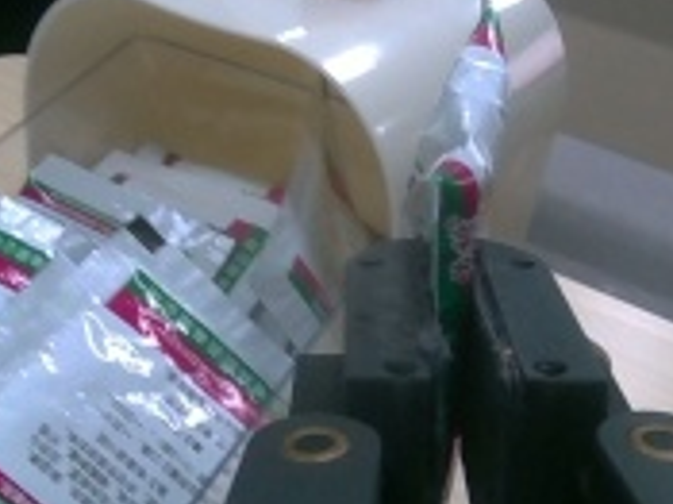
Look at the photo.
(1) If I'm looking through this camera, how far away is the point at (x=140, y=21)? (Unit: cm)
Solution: 25.5 centimetres from the camera.
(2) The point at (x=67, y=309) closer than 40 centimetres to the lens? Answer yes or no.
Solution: yes
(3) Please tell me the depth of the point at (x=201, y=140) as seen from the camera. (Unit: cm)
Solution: The point at (x=201, y=140) sits about 29.1 centimetres away.
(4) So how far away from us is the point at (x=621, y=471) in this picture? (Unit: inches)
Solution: I'd estimate 2.6 inches.
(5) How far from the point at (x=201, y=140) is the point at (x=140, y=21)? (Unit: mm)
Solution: ~50 millimetres
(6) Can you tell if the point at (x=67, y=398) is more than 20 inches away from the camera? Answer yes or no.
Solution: no
